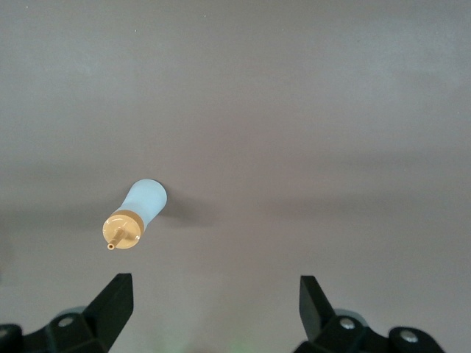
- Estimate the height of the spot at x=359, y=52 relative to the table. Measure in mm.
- It's 0 millimeters up.
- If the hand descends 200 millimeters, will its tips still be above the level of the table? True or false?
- True
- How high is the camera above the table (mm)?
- It's 520 millimeters up.
